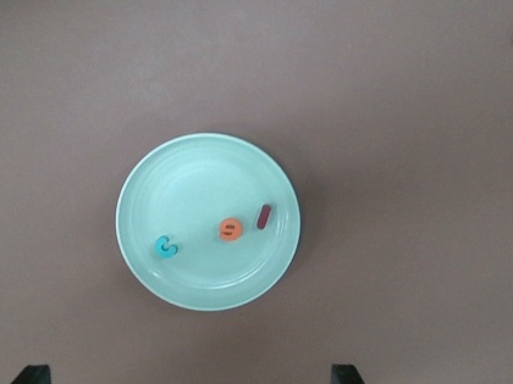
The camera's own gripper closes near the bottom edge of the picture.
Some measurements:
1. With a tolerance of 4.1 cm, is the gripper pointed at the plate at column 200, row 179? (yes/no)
No
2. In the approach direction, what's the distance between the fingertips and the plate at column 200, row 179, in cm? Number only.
36.0
